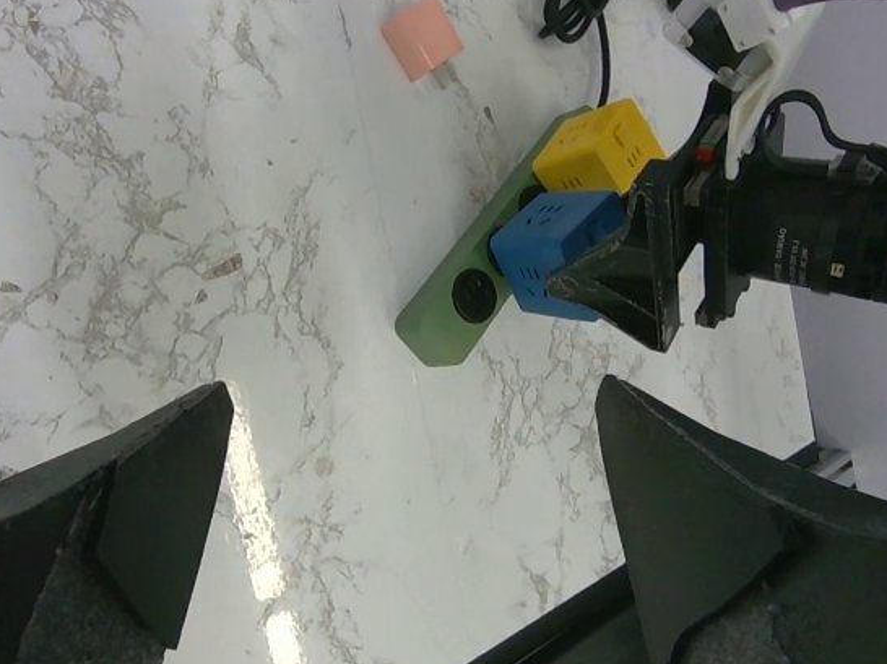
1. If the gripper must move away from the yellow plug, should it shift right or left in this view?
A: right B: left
B
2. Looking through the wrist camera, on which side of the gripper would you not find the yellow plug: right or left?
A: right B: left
B
